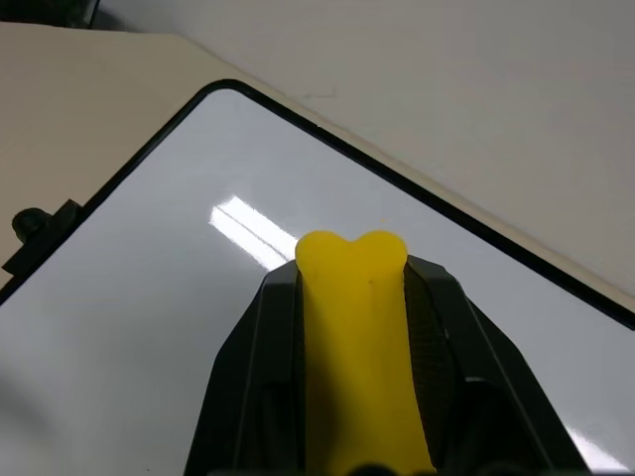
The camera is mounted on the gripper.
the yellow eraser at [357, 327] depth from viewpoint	8.9 cm.
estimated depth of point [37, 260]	14.6 cm.
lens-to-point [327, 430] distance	8.3 cm.
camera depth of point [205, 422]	5.8 cm.
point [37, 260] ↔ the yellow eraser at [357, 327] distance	12.8 cm.
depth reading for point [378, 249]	9.6 cm.
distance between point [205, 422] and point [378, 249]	5.6 cm.
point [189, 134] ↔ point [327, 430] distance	12.5 cm.
